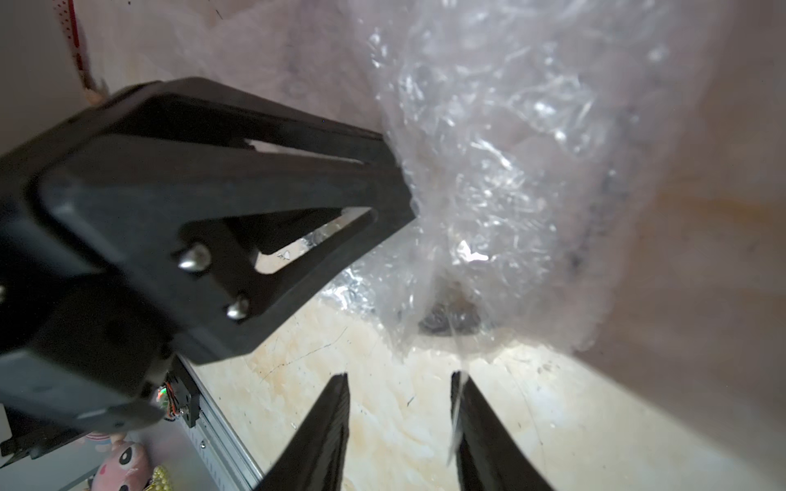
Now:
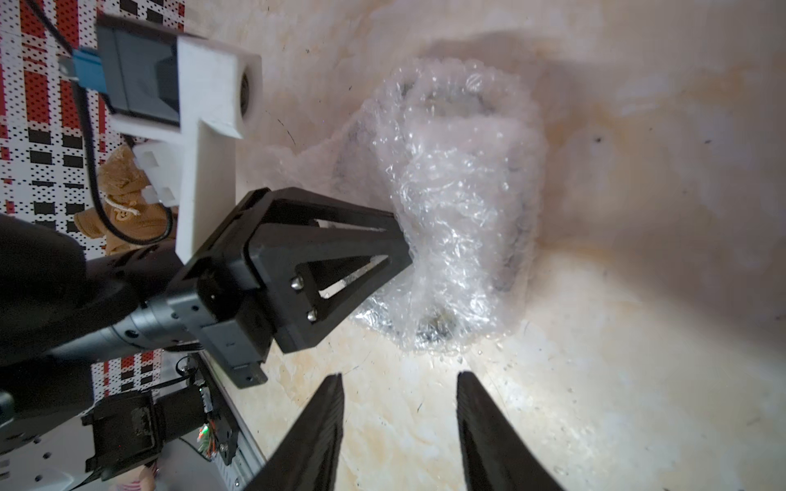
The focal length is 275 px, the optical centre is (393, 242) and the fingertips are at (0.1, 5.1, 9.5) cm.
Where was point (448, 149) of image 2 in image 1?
out of view
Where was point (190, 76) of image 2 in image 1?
out of view
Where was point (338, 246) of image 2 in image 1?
[272, 188]
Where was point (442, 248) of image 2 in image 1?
[476, 196]
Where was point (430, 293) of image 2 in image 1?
[443, 271]
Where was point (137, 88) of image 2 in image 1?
out of view
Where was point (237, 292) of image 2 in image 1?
[48, 286]
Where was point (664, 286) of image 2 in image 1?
out of view
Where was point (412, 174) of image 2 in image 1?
[430, 34]
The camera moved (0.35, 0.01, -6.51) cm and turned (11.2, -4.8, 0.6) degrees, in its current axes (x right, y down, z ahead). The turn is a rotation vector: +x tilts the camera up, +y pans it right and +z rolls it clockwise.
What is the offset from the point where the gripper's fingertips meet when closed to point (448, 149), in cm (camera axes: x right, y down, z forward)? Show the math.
Match in image 1: out of view, so can't triangulate
Depth by eye ≈ 12.3 cm
Right of the camera ≈ 2.5 cm
Down from the camera ≈ -3.9 cm
From the fingertips = (right, down, depth) − fingertips = (2.5, -3.9, 12.3) − (0.1, 5.1, 9.5) = (2.4, -9.0, 2.8) cm
Between the fingers? no
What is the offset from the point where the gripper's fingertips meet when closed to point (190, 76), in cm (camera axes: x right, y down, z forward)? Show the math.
Match in image 1: out of view, so can't triangulate
Depth by eye ≈ 10.7 cm
Right of the camera ≈ -7.9 cm
Down from the camera ≈ -6.0 cm
From the fingertips = (right, down, depth) − fingertips = (-7.9, -6.0, 10.7) − (0.1, 5.1, 9.5) = (-8.0, -11.1, 1.2) cm
Between the fingers? no
